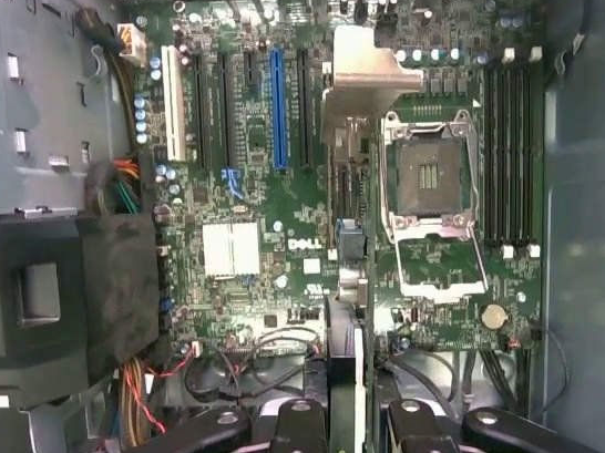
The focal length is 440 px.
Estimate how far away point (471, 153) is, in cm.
34.0
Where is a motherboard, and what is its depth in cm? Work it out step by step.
Position in the image: (401, 214)
Opposite edges: (154, 169), (541, 157)
Apparent size = √((541 - 154)² + (169 - 157)²) = 387 px
Actual size ≈ 30.5 cm
Depth = focal length · actual size / apparent size = 440 · 30.5 / 387 = 34.7 cm
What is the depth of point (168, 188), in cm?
35.1
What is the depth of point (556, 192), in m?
0.33
